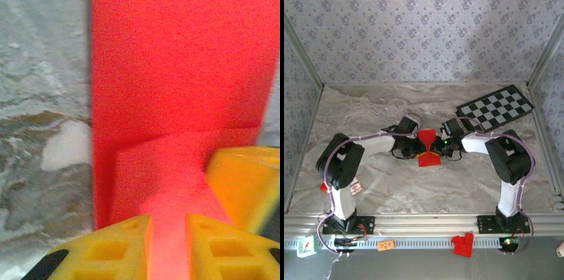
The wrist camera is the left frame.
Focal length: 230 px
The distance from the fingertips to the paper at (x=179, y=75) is 2.4 in.
